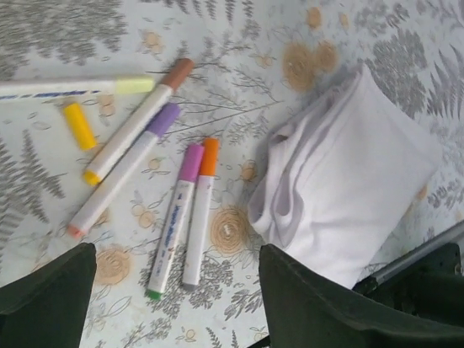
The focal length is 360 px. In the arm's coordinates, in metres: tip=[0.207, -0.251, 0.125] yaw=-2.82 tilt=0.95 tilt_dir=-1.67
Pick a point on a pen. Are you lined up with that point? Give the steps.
Pen: at (177, 216)
Spot straight below the gripper: (92, 228)
Offset right in the picture ≈ 0.061 m
Offset up in the picture ≈ 0.007 m
Picture right, in the arm's axes = (cos(yaw), sin(yaw)) = (cos(-2.82), sin(-2.82)) = (-0.949, -0.316)
Picture up, in the arm's axes = (-sin(yaw), cos(yaw)) = (0.316, -0.949)
Move = offset right × picture right + offset up × picture up = 0.061 × (-0.949, -0.316) + 0.007 × (0.316, -0.949) = (-0.056, -0.026) m
Goal = tip + move = (0.207, -0.251) + (-0.056, -0.026) = (0.151, -0.277) m
Length of the move = √((-0.056)² + (-0.026)²) = 0.062 m
Lined up (within 0.02 m)? 0.062 ≥ 0.02, so no
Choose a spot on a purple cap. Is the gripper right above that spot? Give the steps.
Purple cap: at (194, 152)
Spot straight below the gripper: (92, 228)
Offset right in the picture ≈ 0.078 m
Offset up in the picture ≈ 0.057 m
Picture right, in the arm's axes = (cos(yaw), sin(yaw)) = (cos(-2.82), sin(-2.82)) = (-0.949, -0.316)
Picture up, in the arm's axes = (-sin(yaw), cos(yaw)) = (0.316, -0.949)
Move = offset right × picture right + offset up × picture up = 0.078 × (-0.949, -0.316) + 0.057 × (0.316, -0.949) = (-0.056, -0.079) m
Goal = tip + move = (0.207, -0.251) + (-0.056, -0.079) = (0.151, -0.330) m
Length of the move = √((-0.056)² + (-0.079)²) = 0.097 m
Lined up (within 0.02 m)? 0.097 ≥ 0.02, so no
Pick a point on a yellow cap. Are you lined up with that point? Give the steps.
Yellow cap: at (72, 113)
Spot straight below the gripper: (92, 228)
Offset right in the picture ≈ -0.016 m
Offset up in the picture ≈ 0.077 m
Picture right, in the arm's axes = (cos(yaw), sin(yaw)) = (cos(-2.82), sin(-2.82)) = (-0.949, -0.316)
Picture up, in the arm's axes = (-sin(yaw), cos(yaw)) = (0.316, -0.949)
Move = offset right × picture right + offset up × picture up = -0.016 × (-0.949, -0.316) + 0.077 × (0.316, -0.949) = (0.040, -0.068) m
Goal = tip + move = (0.207, -0.251) + (0.040, -0.068) = (0.247, -0.319) m
Length of the move = √(0.040² + (-0.068)²) = 0.079 m
Lined up (within 0.02 m)? 0.079 ≥ 0.02, so no
